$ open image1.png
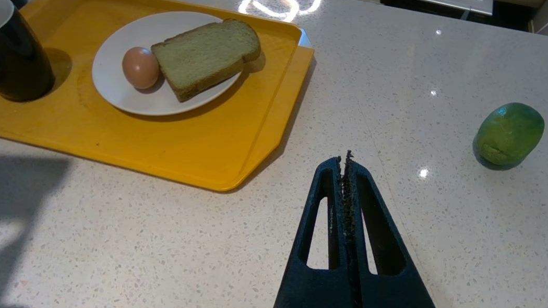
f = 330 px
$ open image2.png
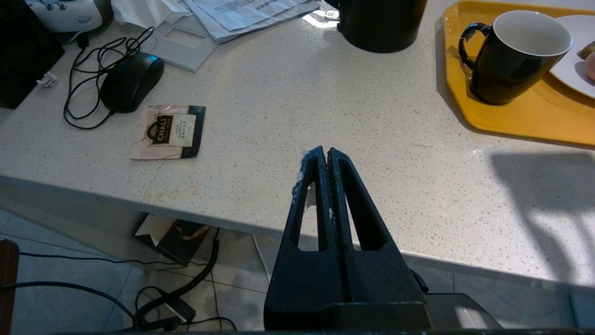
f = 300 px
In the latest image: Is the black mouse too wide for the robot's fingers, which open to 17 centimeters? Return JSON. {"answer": false}
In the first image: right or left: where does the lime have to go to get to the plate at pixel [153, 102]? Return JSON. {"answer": "left"}
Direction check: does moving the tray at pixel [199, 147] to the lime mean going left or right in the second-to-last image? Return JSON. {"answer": "right"}
